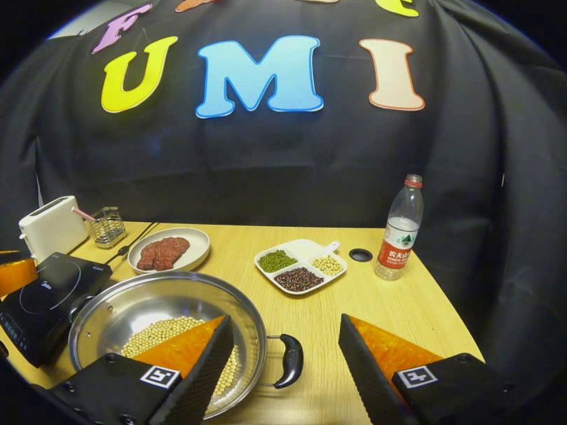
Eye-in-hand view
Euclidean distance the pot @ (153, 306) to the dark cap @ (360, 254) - 46.2 cm
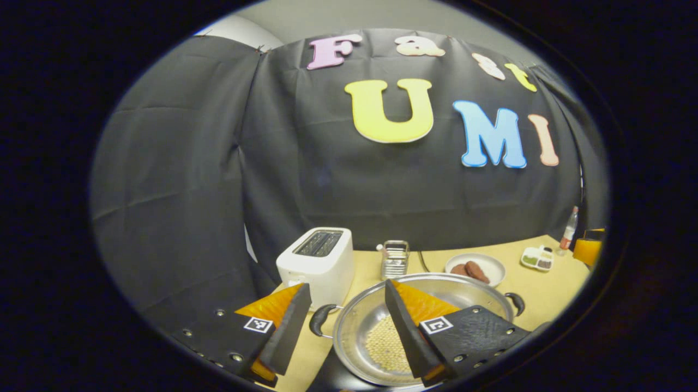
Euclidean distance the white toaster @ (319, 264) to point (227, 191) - 60.7 cm
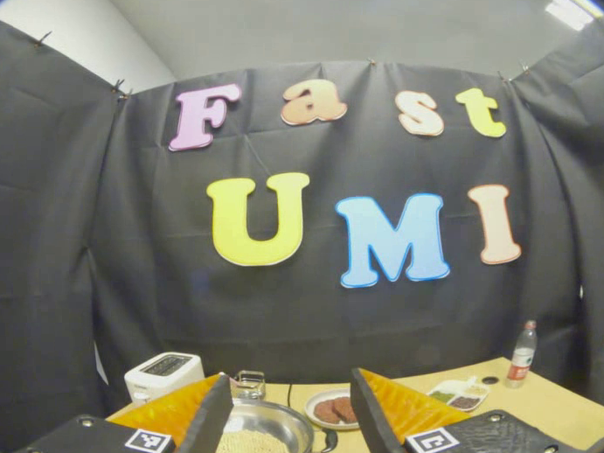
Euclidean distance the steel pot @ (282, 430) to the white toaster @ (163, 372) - 31.9 cm
